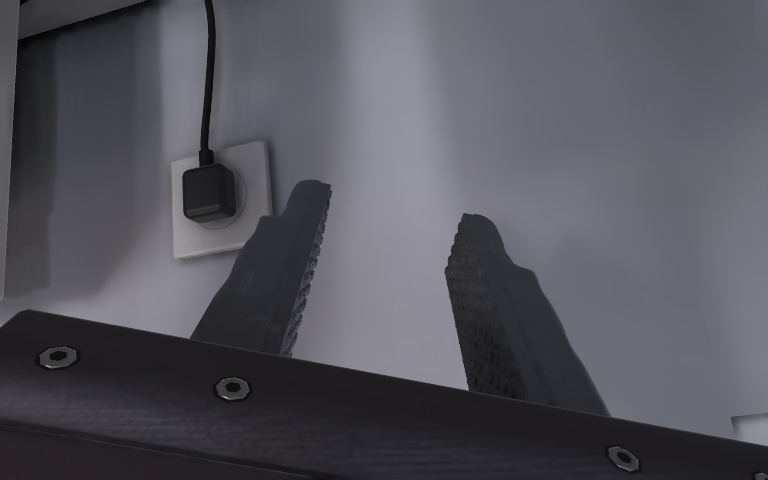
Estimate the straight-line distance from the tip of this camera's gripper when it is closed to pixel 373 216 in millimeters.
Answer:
223

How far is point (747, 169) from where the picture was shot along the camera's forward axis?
0.352 metres

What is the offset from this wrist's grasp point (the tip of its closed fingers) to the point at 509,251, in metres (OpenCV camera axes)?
(0.084, 0.011, 0.192)

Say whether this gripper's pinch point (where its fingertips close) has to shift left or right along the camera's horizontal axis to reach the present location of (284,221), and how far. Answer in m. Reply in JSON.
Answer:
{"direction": "left", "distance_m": 0.028}

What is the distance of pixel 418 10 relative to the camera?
1.434 feet

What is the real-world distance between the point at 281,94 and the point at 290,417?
1.369ft

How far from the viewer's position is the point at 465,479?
62 millimetres

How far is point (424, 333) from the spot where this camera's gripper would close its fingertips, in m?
0.207

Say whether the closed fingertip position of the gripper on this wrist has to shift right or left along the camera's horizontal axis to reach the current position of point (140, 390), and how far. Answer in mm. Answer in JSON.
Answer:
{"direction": "left", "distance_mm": 30}

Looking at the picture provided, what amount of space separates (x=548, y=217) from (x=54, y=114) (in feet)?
1.466

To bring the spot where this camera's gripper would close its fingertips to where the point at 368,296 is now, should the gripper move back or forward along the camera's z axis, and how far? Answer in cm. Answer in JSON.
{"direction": "forward", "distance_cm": 20.9}

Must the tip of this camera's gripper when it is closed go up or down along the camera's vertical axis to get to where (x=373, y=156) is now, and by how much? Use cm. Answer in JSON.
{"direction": "up", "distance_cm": 6.0}

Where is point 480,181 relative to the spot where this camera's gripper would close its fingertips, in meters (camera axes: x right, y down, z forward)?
(0.067, -0.039, 0.208)

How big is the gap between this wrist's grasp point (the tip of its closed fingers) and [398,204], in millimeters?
221

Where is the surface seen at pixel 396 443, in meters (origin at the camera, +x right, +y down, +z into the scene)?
(0.001, 0.024, 0.065)

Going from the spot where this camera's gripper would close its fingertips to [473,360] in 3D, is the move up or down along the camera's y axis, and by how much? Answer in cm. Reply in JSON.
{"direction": "down", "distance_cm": 3.2}

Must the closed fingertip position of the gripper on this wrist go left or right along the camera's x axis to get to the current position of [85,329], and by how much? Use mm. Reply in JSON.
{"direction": "left", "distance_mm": 41}

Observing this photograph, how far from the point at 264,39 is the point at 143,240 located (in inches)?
7.73

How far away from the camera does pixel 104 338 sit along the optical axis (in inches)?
2.76

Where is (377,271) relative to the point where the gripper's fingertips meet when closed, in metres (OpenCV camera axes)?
(-0.007, 0.026, 0.212)
